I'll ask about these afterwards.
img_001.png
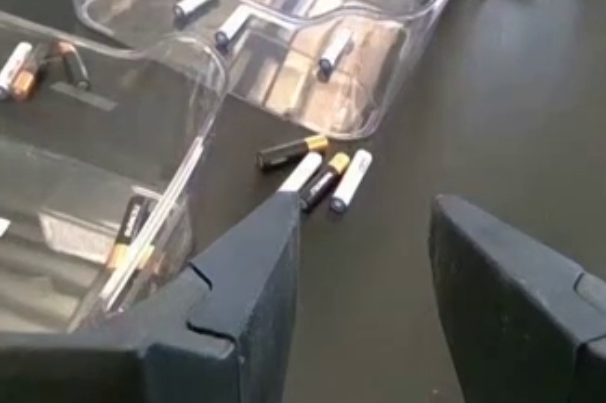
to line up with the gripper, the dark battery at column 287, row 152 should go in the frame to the right.
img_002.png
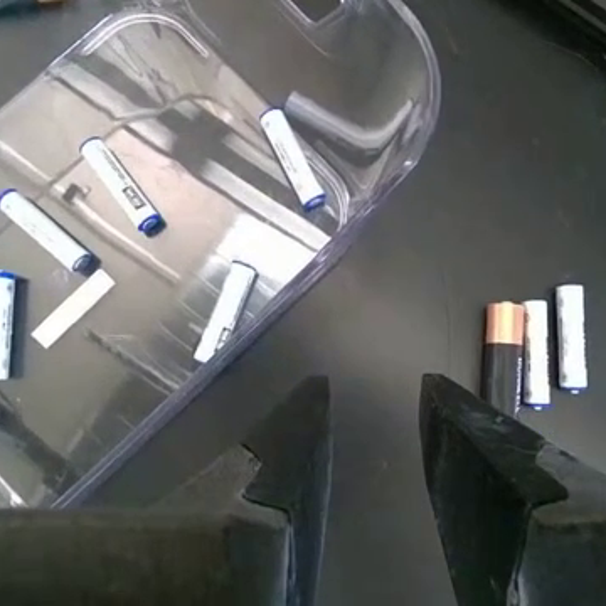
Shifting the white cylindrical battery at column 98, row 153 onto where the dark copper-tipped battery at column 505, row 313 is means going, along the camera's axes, 16.4 cm right, 6.6 cm down and 1.2 cm back.
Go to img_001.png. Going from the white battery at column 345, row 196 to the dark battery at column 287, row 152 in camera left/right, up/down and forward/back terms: 3.3 cm left, 2.3 cm up and 1.7 cm forward.
